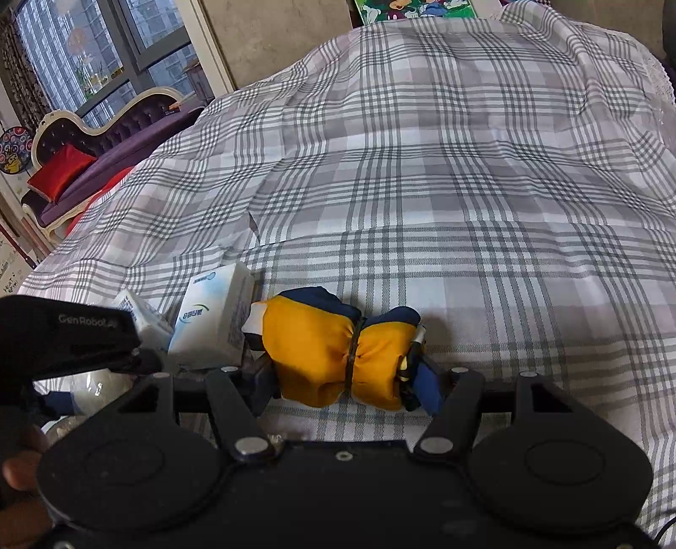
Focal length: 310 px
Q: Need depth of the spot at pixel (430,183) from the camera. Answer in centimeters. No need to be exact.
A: 28 cm
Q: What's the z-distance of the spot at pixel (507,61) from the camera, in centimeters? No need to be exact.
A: 32 cm
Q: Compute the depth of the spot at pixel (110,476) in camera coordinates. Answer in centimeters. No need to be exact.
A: 4 cm
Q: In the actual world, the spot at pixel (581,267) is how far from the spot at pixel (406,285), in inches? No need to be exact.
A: 5 in
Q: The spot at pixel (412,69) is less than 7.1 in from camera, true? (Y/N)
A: N
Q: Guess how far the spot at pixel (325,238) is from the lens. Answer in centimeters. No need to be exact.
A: 25 cm
